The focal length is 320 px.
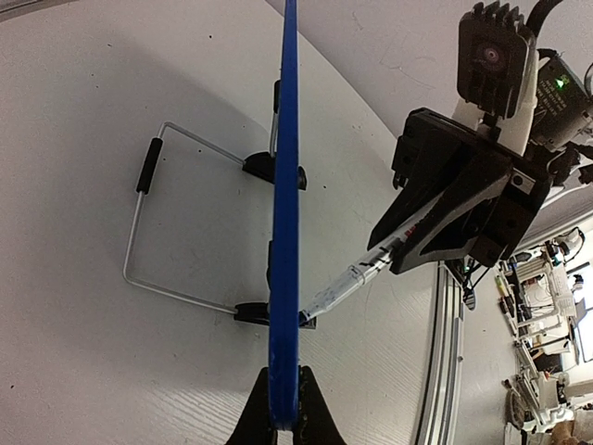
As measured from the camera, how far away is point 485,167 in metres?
0.14

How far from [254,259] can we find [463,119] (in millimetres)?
215

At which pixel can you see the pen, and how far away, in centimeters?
(357,274), 12.4 centimeters

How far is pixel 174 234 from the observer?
0.827 feet

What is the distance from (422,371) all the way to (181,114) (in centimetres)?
46.0

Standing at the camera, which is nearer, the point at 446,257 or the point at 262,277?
the point at 446,257

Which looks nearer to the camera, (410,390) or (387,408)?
(387,408)

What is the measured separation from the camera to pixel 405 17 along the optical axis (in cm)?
55.8

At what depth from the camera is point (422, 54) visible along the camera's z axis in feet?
1.95

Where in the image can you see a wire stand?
(148, 167)

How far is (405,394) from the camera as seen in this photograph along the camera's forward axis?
13.73 inches

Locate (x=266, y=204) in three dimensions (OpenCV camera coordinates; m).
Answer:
(-0.024, -0.013, 0.336)

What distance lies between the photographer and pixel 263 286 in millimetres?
287

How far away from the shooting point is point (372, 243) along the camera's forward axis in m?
0.14

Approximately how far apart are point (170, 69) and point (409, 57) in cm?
52.8

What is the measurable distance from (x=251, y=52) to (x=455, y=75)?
45.6cm

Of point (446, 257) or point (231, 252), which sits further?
point (231, 252)

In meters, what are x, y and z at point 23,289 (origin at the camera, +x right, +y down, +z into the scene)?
(-0.177, 0.048, 0.155)

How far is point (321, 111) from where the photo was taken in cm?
50.9
